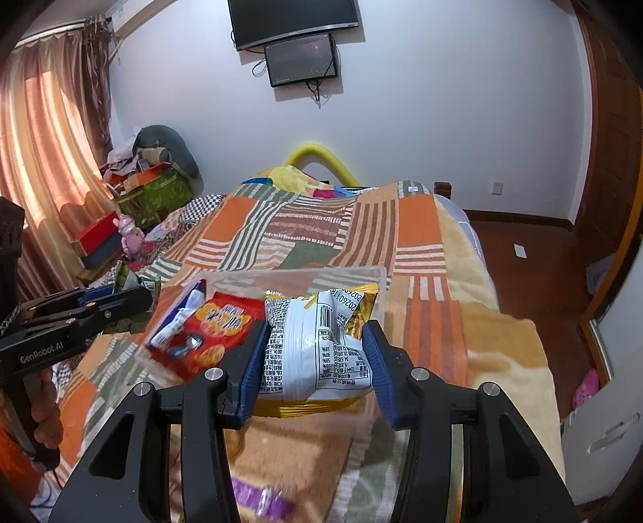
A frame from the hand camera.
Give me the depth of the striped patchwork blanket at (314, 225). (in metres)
0.604
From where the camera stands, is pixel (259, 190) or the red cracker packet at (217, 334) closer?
red cracker packet at (217, 334)
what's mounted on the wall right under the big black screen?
a smaller dark panel or box
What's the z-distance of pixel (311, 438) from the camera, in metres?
0.185
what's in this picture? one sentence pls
A black gripper with blue pads holds a snack packet over a clear plastic container on a bed, in a bedroom with a wall-mounted screen and peach curtains.
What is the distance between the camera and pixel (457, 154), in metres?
1.247
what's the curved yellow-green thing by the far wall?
It's a curved yellow-green tube or bar sticking up at the far end of the bed.
